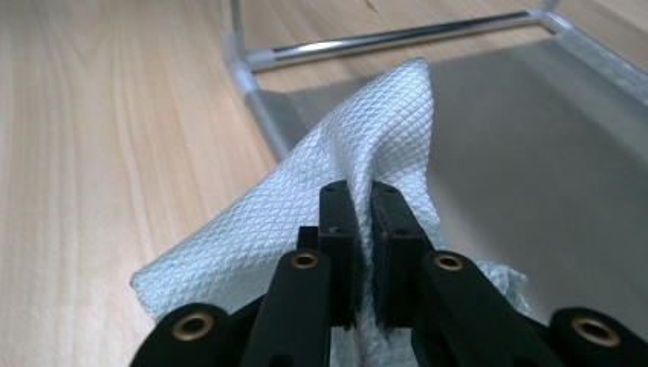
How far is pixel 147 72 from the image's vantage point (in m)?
0.18

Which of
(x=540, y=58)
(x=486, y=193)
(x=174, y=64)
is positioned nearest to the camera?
(x=486, y=193)

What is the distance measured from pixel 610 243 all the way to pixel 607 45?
206mm

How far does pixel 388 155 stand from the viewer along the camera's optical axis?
0.329ft

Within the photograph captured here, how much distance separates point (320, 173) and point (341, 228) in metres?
0.04

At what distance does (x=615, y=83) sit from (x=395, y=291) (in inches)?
10.53

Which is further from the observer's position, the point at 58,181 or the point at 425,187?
the point at 58,181

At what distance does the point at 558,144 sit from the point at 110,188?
0.23m

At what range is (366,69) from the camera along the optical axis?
0.684 feet

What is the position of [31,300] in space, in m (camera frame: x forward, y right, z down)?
(0.111, -0.098, 0.039)

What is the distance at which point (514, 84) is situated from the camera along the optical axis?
218 mm

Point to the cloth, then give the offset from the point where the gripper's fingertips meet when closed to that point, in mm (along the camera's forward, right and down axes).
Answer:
(344, 138), offset (-11, -2, -20)

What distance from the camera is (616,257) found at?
0.15 metres

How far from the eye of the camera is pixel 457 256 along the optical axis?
0.07 m

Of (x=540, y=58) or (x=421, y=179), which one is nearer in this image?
(x=421, y=179)

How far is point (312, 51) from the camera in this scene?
206mm

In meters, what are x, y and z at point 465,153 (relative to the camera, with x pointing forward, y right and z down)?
(0.175, 0.075, -0.016)

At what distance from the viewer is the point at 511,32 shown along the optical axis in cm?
26.1
